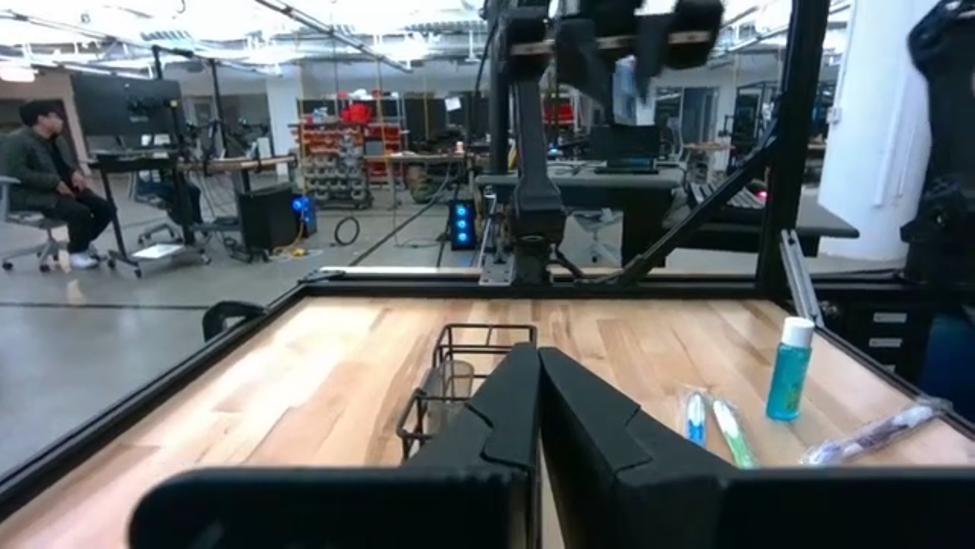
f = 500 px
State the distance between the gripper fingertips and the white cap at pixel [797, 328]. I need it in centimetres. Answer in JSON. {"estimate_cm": 41.0}
